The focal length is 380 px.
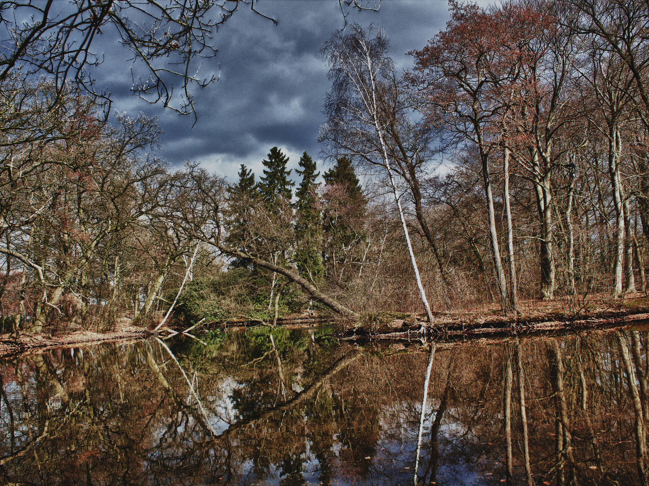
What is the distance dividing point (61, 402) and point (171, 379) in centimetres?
188

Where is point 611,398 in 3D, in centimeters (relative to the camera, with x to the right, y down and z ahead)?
(318, 173, 437)

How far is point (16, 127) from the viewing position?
4.94 m

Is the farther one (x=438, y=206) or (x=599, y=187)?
(x=438, y=206)

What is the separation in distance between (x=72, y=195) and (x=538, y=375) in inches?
734

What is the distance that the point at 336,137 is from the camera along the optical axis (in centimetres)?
1338

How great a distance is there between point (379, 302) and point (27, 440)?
9852 mm

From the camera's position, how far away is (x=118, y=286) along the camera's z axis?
761 inches

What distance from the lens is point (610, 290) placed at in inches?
494

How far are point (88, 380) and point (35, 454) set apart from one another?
4236 millimetres

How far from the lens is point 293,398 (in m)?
5.37

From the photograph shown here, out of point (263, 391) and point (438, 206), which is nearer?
point (263, 391)

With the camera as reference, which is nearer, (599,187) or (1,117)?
(1,117)

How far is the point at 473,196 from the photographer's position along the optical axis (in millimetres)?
18695

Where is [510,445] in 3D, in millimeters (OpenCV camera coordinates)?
(1566, 1713, 3293)

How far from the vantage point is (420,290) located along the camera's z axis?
10669 mm

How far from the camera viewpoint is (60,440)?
397 cm

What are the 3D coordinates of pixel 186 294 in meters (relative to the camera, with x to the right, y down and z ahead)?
(-8.00, 2.99, 22.02)

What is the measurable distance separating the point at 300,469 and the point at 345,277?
21.5 metres

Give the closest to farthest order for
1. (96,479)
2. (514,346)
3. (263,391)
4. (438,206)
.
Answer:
(96,479) < (263,391) < (514,346) < (438,206)

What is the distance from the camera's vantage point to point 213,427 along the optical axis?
166 inches

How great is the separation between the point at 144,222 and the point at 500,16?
53.8ft

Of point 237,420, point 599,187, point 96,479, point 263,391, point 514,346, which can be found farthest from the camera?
point 599,187
